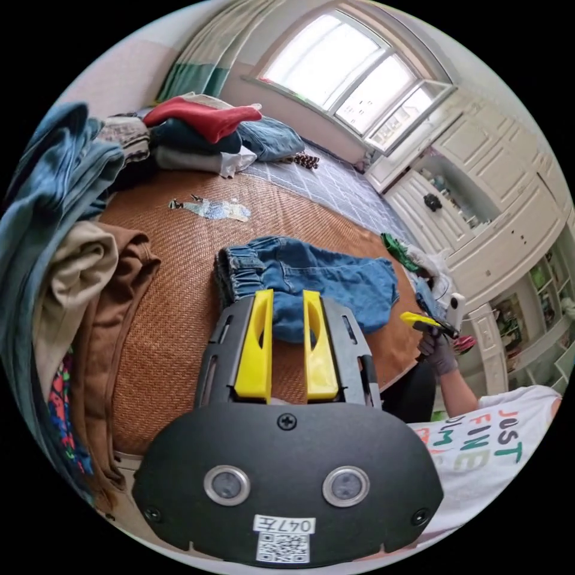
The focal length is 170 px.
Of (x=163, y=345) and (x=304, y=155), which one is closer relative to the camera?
(x=163, y=345)

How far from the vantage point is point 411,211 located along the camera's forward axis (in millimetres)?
1635

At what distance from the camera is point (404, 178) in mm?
1640

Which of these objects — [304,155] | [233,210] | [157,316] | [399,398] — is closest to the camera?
[157,316]

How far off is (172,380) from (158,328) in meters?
0.08

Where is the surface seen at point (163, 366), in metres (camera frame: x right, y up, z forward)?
(-0.178, -0.106, 0.186)

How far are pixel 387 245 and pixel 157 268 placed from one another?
1.22m

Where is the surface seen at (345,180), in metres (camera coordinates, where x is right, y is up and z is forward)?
(0.608, 1.189, 1.513)

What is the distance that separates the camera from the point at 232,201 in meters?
0.45

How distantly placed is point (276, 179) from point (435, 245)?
185.5cm

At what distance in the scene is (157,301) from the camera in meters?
0.22

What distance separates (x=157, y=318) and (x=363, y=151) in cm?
323.6

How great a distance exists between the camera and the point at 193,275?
27.5 cm

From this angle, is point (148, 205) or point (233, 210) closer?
point (148, 205)

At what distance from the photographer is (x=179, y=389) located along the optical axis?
0.18m

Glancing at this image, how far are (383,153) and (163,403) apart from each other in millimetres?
3027

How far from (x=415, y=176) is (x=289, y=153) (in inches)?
76.18

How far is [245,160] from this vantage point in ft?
1.76

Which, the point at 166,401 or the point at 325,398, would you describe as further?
the point at 166,401

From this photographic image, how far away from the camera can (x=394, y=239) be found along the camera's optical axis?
1.09 metres

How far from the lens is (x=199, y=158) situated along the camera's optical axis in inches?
15.17

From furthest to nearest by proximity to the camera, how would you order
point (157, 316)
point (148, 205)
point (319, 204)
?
point (319, 204)
point (148, 205)
point (157, 316)

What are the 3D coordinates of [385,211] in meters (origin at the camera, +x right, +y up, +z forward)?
(1.184, 0.986, 1.738)
